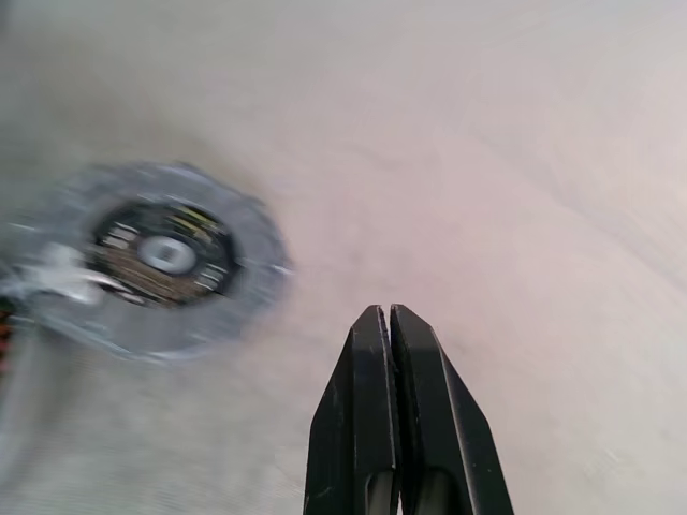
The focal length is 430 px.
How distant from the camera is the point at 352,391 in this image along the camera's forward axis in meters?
0.070

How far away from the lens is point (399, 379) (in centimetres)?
7.6

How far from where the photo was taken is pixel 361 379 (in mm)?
72

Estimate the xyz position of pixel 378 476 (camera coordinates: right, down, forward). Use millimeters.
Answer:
(6, 31, 59)

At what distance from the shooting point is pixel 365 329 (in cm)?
8.6

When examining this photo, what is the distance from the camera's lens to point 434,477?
6.0 centimetres

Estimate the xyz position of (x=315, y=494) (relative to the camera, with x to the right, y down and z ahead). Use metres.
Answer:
(-0.003, 0.033, 0.059)

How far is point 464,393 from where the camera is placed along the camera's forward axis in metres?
0.072

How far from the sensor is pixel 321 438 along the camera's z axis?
0.067m

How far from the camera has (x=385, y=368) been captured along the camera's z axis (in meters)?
0.075

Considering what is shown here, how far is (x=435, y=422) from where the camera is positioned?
0.065m

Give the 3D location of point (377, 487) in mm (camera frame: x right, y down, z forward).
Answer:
(6, 33, 60)
